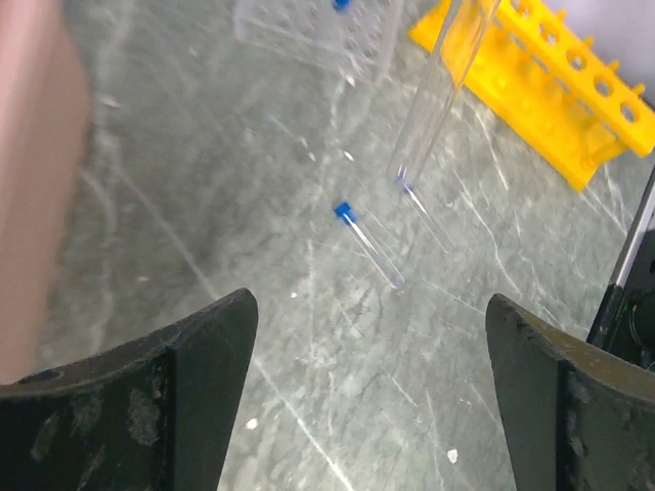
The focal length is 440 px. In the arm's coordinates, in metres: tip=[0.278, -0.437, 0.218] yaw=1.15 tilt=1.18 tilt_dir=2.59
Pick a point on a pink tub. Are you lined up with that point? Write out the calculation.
Pink tub: pixel (20, 77)
Going straight down, the gripper lands at: (304, 339)
Offset right in the picture ≈ -0.147 m
Offset up in the picture ≈ 0.100 m
Picture right, in the arm's axes = (cos(yaw), sin(yaw)) = (cos(1.15), sin(1.15)) = (0.408, 0.913)
Picture up, in the arm's axes = (-sin(yaw), cos(yaw)) = (-0.913, 0.408)
Move = offset right × picture right + offset up × picture up = -0.147 × (0.408, 0.913) + 0.100 × (-0.913, 0.408) = (-0.151, -0.093) m
Goal = tip + move = (0.278, -0.437) + (-0.151, -0.093) = (0.127, -0.530) m
Distance to move = √((-0.151)² + (-0.093)²) = 0.177 m
Lined up (within 0.02 m)? 0.177 ≥ 0.02, so no
